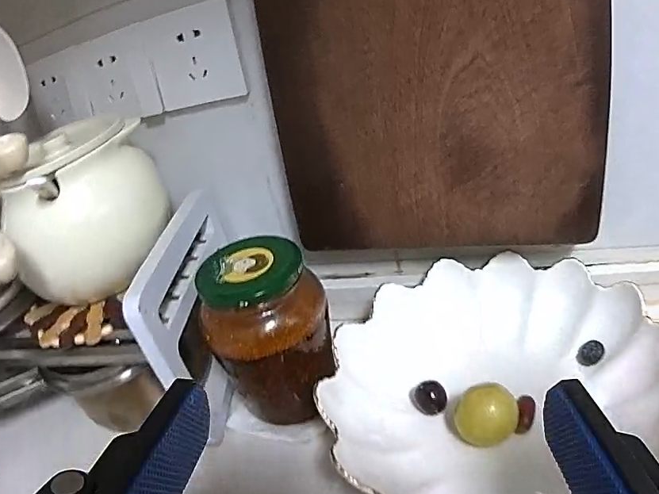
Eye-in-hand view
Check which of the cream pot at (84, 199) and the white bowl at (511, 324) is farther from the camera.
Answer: The white bowl.
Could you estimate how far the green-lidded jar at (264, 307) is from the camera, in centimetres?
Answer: 33.5 centimetres.
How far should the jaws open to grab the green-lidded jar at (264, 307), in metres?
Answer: 0.093 metres.
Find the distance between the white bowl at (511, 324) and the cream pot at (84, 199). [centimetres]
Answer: 38.2 centimetres.
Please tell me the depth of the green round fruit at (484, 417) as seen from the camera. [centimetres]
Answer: 33.1 centimetres.
